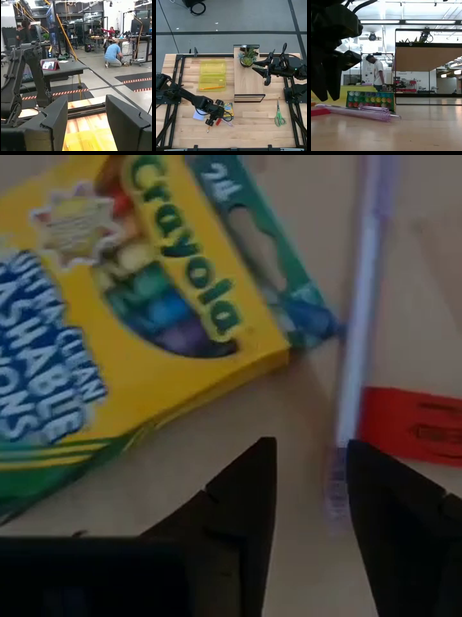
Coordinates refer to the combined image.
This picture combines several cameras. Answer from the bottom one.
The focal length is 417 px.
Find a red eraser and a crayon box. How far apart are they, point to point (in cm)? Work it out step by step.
Red eraser: pixel (447, 427), depth: about 12.0 cm
Crayon box: pixel (59, 335), depth: about 10.4 cm
Difference in the image plane: about 10.7 cm
Depth difference = 12.0 - 10.4 = 1.6 cm
Straight-line distance = sqrt(difference in the image plane^2 + depth difference^2) = sqrt(10.7^2 + 1.6^2) = 10.8 cm
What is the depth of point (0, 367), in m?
0.103
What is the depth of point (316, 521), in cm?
11.9
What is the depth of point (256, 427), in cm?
12.1
